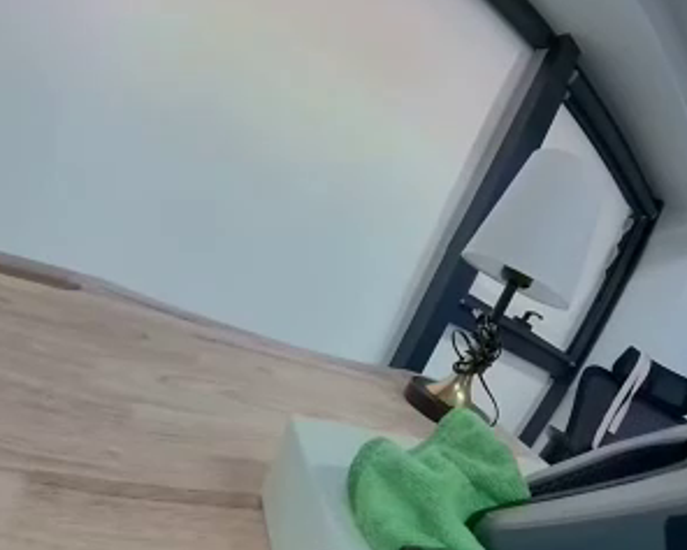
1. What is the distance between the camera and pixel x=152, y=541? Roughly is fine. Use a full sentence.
The camera sees pixel x=152, y=541 at a depth of 0.11 m.
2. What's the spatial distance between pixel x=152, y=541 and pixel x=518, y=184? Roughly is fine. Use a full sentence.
The estimated distance from pixel x=518, y=184 to pixel x=152, y=541 is 0.49 m.
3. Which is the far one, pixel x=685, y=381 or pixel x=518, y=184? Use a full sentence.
Between pixel x=685, y=381 and pixel x=518, y=184, the one lying at greater depth is pixel x=685, y=381.
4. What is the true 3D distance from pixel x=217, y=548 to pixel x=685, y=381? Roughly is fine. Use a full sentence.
As the crow flies, pixel x=217, y=548 to pixel x=685, y=381 is 1.56 m.
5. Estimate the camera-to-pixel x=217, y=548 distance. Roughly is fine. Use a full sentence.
Pixel x=217, y=548 lies at roughly 0.12 m from the camera.
